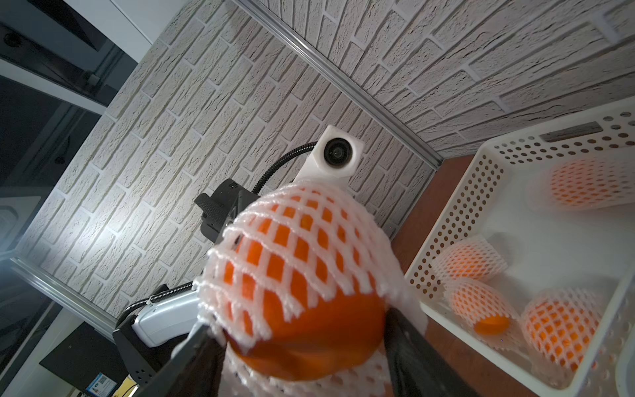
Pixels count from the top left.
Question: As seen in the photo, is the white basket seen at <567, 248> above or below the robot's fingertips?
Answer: Above.

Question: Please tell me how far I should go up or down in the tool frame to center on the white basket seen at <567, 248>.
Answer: 10.6 cm down.

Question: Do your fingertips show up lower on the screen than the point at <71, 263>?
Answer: Yes.

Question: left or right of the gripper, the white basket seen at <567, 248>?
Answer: Right.

